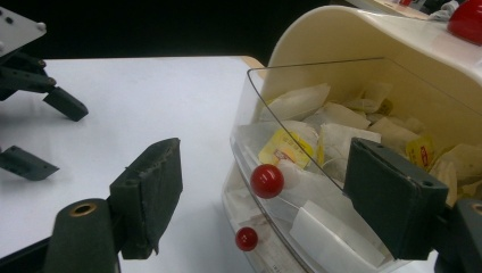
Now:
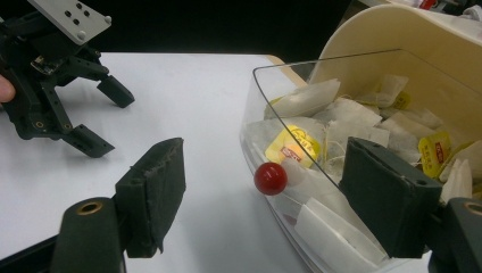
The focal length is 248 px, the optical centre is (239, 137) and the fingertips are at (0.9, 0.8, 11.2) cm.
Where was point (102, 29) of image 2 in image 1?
[34, 37]
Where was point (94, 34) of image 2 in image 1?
[22, 43]
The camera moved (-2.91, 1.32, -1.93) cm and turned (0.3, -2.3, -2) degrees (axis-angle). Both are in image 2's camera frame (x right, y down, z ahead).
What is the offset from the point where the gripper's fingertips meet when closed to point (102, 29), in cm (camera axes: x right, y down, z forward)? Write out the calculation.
In image 1: (34, 37)
Lens distortion: small
Corrected for the turn = (34, 37) rotated by (-0.3, 2.3, 2) degrees = (54, 35)
Parallax in x = 54 - 102 = -48 px
Pixels from centre = 54 - 239 = -185 px
Depth = (focal length * move right - pixels from centre * move ahead) / parallax = (248 * (-2.91) - (-185) * (-1.93)) / (-48) = (-721.68 - 357.05) / (-48) = -1078.73 / (-48) = 22.5 cm
Right of the camera ≈ -12.6 cm
Down from the camera ≈ -9.9 cm
From the fingertips = (right, down, depth) - fingertips = (-12.6, -9.9, 22.5) - (0.9, 0.8, 11.2) = (-13.5, -10.7, 11.3) cm
If I closed now, would that point be between the fingertips? no
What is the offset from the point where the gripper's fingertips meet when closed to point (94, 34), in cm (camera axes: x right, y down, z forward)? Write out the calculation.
In image 1: (22, 43)
Lens distortion: small
Corrected for the turn = (22, 43) rotated by (-0.3, 2.3, 2) degrees = (43, 40)
Parallax in x = 43 - 94 = -51 px
Pixels from centre = 43 - 239 = -196 px
Depth = (focal length * move right - pixels from centre * move ahead) / parallax = (248 * (-2.91) - (-196) * (-1.93)) / (-51) = (-721.68 - 378.28) / (-51) = -1099.96 / (-51) = 21.6 cm
Right of the camera ≈ -12.8 cm
Down from the camera ≈ -9.0 cm
From the fingertips = (right, down, depth) - fingertips = (-12.8, -9.0, 21.6) - (0.9, 0.8, 11.2) = (-13.7, -9.8, 10.4) cm
If I closed now, would that point be between the fingertips? no
